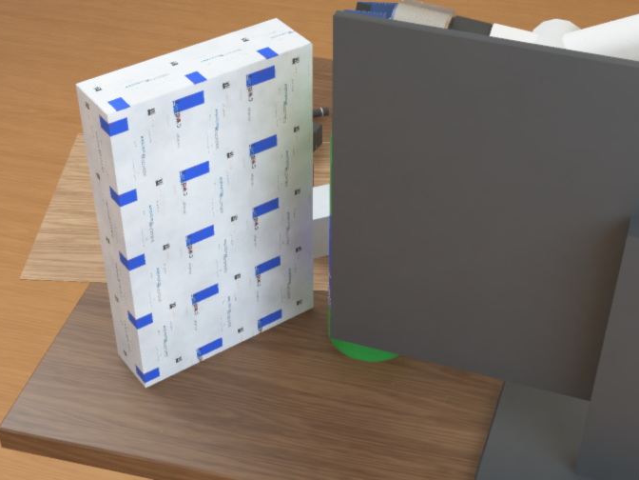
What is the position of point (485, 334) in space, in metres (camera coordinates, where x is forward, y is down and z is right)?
(0.958, 0.081, 0.142)

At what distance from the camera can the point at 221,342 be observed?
1109 mm

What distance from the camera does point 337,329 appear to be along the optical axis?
101.4 centimetres

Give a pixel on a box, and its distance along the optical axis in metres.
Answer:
(203, 194), 0.990 metres

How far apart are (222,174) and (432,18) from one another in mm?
334

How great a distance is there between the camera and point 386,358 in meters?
1.108

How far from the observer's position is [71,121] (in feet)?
9.348

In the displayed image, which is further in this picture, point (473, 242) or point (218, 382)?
point (218, 382)

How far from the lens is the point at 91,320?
1154mm

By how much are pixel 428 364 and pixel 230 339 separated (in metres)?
0.197

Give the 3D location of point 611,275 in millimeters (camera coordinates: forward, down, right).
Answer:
(875, 28, 229)

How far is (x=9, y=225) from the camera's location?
2523 mm

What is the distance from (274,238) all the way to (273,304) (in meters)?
0.083

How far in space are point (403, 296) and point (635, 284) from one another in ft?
0.678

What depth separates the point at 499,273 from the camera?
912 millimetres

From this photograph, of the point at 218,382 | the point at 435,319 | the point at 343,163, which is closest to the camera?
the point at 343,163

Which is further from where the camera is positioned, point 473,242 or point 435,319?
point 435,319

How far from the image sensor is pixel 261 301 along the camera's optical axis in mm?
1112
